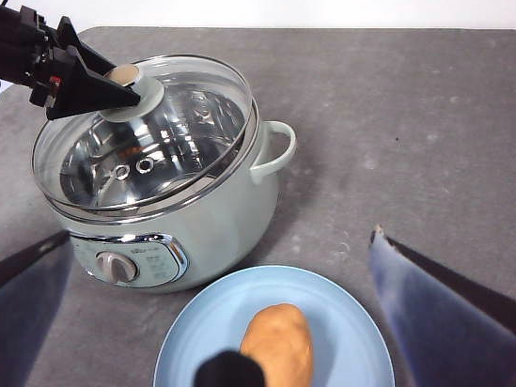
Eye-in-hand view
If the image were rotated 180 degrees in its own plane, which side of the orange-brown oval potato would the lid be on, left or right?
right
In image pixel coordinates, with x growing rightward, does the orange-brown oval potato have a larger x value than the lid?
yes
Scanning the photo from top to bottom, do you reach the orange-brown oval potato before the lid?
no
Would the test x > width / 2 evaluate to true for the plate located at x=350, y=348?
yes
